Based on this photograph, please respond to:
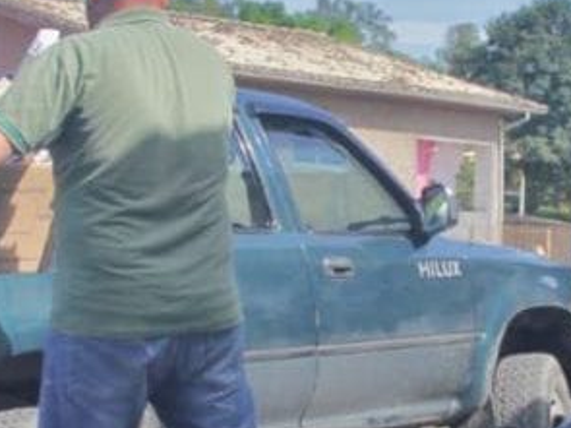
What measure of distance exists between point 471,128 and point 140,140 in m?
30.9

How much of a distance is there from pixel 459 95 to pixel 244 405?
2919 centimetres

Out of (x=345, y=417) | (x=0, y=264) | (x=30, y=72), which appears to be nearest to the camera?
(x=30, y=72)

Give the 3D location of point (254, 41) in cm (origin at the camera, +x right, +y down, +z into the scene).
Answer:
(-52, -294, 3287)

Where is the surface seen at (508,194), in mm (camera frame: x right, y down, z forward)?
(6034, -528, 51281)

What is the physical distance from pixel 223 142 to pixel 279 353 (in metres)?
1.51

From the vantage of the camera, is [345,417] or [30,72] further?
[345,417]

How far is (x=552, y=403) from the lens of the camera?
7.27 meters

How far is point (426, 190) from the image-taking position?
6.90 meters

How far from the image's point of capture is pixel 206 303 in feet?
14.9

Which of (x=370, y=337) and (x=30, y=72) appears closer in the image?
(x=30, y=72)

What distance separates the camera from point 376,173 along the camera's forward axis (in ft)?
22.4

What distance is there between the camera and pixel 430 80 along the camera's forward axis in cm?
3452

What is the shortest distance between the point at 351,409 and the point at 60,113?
7.77ft

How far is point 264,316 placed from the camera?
5969mm

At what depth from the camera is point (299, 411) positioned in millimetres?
6201

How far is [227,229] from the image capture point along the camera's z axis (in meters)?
4.70

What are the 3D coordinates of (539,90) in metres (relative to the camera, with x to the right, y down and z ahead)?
(7.23, -3.53, 54.02)

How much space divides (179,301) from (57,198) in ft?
1.40

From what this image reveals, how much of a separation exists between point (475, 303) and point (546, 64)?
1882 inches

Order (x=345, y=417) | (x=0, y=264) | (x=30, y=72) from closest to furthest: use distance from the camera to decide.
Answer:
(x=30, y=72) → (x=0, y=264) → (x=345, y=417)

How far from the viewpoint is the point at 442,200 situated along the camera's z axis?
22.6 feet
